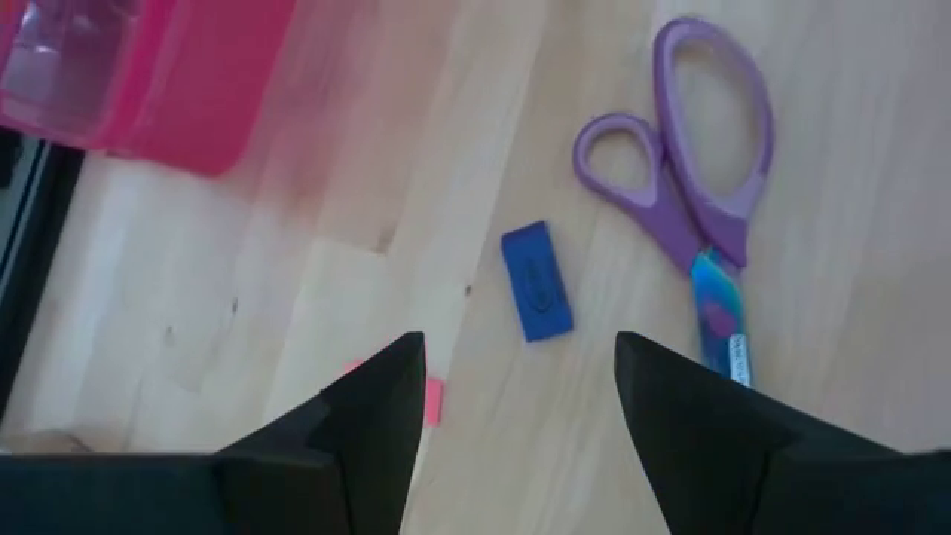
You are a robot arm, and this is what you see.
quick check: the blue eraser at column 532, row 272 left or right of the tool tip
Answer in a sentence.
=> Relative to the gripper, the blue eraser at column 532, row 272 is on the right.
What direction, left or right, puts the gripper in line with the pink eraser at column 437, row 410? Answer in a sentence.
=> The pink eraser at column 437, row 410 lies to the gripper's left.
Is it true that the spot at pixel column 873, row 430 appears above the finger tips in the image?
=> No.
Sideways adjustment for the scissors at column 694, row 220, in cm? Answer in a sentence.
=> Measured left/right from the fingertips, the scissors at column 694, row 220 sits 7.2 centimetres right.
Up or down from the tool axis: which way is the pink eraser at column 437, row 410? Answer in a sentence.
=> In the end effector's frame, pointing straight at the pink eraser at column 437, row 410 requires the gripper to move down.
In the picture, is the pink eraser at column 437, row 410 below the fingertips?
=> Yes.
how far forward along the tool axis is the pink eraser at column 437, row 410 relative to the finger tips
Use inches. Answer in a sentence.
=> Only counting the approach direction, the pink eraser at column 437, row 410 is forward of the fingertip plane by 3.3 inches.
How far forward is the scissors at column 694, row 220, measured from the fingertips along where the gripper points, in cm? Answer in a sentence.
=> Depth-wise, along the approach, the scissors at column 694, row 220 lies in front of the fingers by 8.3 centimetres.
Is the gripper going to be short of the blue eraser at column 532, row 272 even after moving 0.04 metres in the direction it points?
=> Yes
